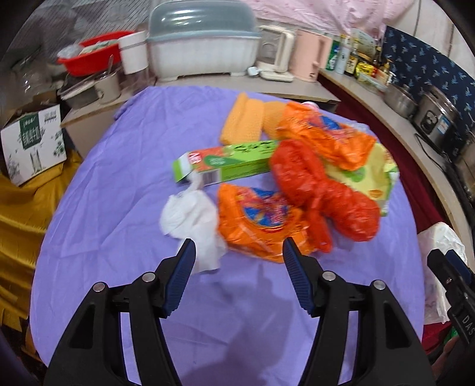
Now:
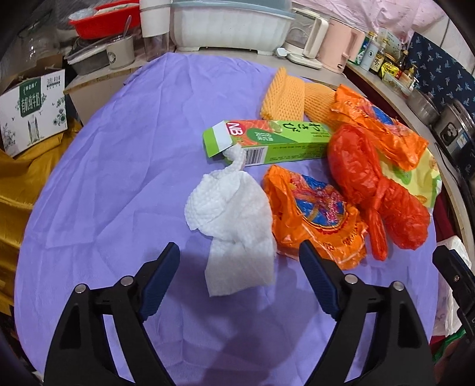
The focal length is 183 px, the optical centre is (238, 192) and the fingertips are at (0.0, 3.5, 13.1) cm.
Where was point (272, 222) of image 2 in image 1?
[220, 225]
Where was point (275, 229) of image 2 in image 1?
[223, 231]
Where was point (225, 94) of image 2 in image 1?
[193, 125]
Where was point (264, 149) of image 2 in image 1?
[217, 171]
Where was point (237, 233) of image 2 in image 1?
[193, 234]
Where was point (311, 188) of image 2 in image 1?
[259, 197]
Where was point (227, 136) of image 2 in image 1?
[188, 164]
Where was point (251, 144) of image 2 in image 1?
[206, 168]
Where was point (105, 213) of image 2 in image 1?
[105, 228]
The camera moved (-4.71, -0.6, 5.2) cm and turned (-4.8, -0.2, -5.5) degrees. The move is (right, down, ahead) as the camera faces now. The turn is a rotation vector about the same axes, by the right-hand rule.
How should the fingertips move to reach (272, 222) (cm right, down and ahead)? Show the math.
In image 1: (220, 225)
Lens distortion: small
Corrected for the turn = (220, 225) rotated by (4.8, 0.2, 5.5) degrees = (219, 208)
Parallax in x = 219 - 272 = -53 px
Pixels from centre = 219 - 238 = -19 px
Depth = (focal length * move right - pixels from centre * move ahead) / parallax = (183 * (-4.71) - (-19) * 5.2) / (-53) = (-861.93 - (-98.8)) / (-53) = -763.13 / (-53) = 14.4 cm
Right of the camera = (x - centre x) * depth / focal length = (272 - 238) * 14.4 / 183 = 2.7 cm
Down from the camera = (y - centre y) * depth / focal length = (222 - 192) * 14.4 / 183 = 2.4 cm
From the fingertips = (right, down, depth) - fingertips = (2.7, 2.4, 14.4) - (0.0, 3.5, 13.1) = (2.7, -1.1, 1.3) cm
Between the fingers? no
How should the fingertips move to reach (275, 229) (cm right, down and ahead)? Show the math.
In image 1: (223, 231)
Lens distortion: small
Corrected for the turn = (223, 231) rotated by (4.8, 0.2, 5.5) degrees = (221, 214)
Parallax in x = 221 - 275 = -54 px
Pixels from centre = 221 - 238 = -17 px
Depth = (focal length * move right - pixels from centre * move ahead) / parallax = (183 * (-4.71) - (-17) * 5.2) / (-54) = (-861.93 - (-88.4)) / (-54) = -773.53 / (-54) = 14.3 cm
Right of the camera: about 3.0 cm
Down from the camera: about 3.0 cm
From the fingertips = (right, down, depth) - fingertips = (3.0, 3.0, 14.3) - (0.0, 3.5, 13.1) = (3.0, -0.5, 1.2) cm
Between the fingers? maybe
